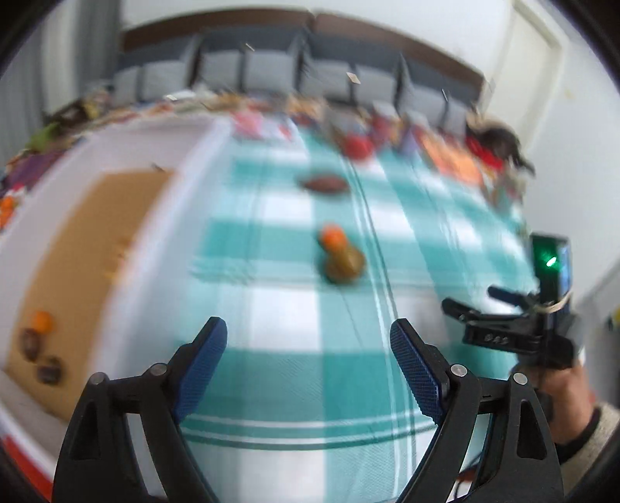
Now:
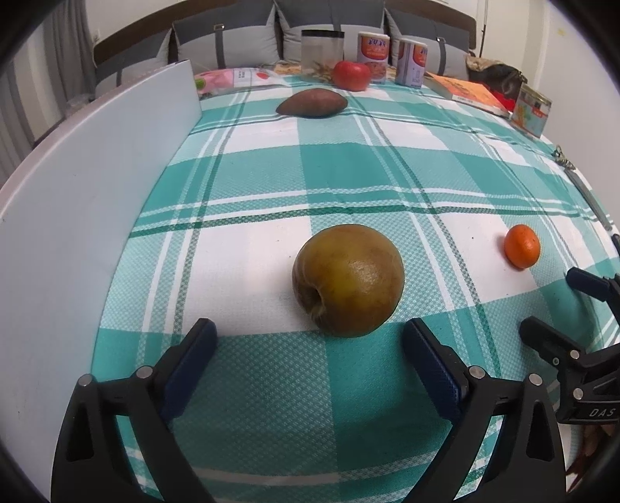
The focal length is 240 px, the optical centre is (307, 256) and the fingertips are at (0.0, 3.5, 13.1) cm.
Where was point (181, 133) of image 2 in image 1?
[219, 185]
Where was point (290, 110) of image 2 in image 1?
[306, 185]
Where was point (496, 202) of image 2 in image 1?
[438, 280]
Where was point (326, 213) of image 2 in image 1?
[324, 283]
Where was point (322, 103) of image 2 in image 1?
[331, 185]
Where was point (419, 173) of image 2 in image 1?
[387, 257]
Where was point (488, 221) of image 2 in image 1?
[426, 294]
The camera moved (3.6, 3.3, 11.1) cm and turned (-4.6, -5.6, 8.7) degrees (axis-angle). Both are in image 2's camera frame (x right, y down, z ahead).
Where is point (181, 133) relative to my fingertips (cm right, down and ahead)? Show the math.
In image 1: (219, 185)
Lens distortion: too large to triangulate
Depth by eye: about 24.0 cm
Right of the camera: about -15.6 cm
Down from the camera: about -15.3 cm
Offset = (right, down, depth) - fingertips = (-15.6, -15.3, 24.0) - (0.0, 3.5, 13.1) = (-15.6, -18.8, 10.9) cm
Would the fingertips close on that exact spot? no
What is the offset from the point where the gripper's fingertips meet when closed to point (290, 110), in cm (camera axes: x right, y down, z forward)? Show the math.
In image 1: (306, 185)
Lens distortion: too large to triangulate
Depth by eye: about 25.7 cm
Right of the camera: about -2.1 cm
Down from the camera: about -18.0 cm
Offset = (right, down, depth) - fingertips = (-2.1, -18.0, 25.7) - (0.0, 3.5, 13.1) = (-2.1, -21.5, 12.6) cm
Would the fingertips close on that exact spot? no
